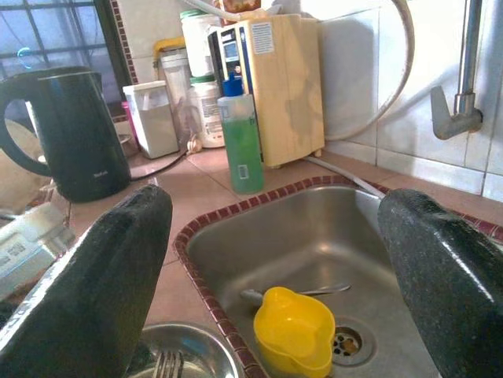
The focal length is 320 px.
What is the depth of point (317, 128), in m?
0.659
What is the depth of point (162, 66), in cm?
103.3
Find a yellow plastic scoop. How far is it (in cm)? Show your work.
Position in the image: (297, 330)
Edges: (254, 332), (335, 332)
Span in pixels = 335 − 254 = 81 px
Real span ≈ 10.6 cm
Depth = focal length × real span / span in pixels = 320 × 10.6 / 81 = 41.9 cm
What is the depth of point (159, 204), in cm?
8.9
